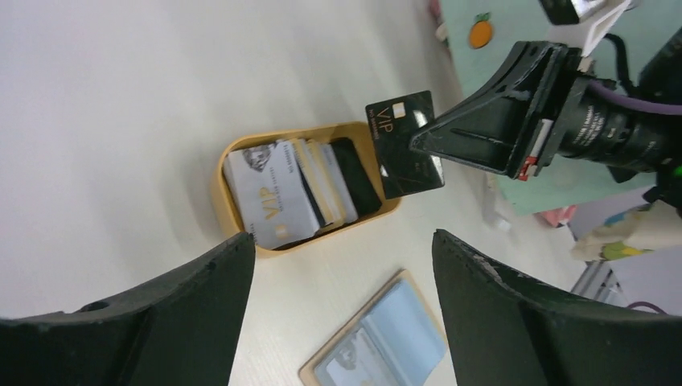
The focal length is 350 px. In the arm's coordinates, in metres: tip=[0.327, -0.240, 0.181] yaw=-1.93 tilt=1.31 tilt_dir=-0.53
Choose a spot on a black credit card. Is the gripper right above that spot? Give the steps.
Black credit card: at (410, 170)
Where the gripper would land: (234, 282)
Gap right in the picture ≈ 0.110 m
Gap up in the picture ≈ 0.087 m
Picture right, in the arm's axes = (cos(yaw), sin(yaw)) = (cos(-1.93), sin(-1.93)) = (-0.352, -0.936)
Picture up, in the arm's axes = (-sin(yaw), cos(yaw)) = (0.936, -0.352)
Move = gap right * picture right + gap up * picture up = 0.110 * (-0.352, -0.936) + 0.087 * (0.936, -0.352) = (0.043, -0.134) m
New position = tip + move = (0.327, -0.240) + (0.043, -0.134) = (0.370, -0.374) m
Distance to move = sqrt(0.043^2 + (-0.134)^2) = 0.141 m
Lined up (within 0.02 m)? 0.141 >= 0.02, so no
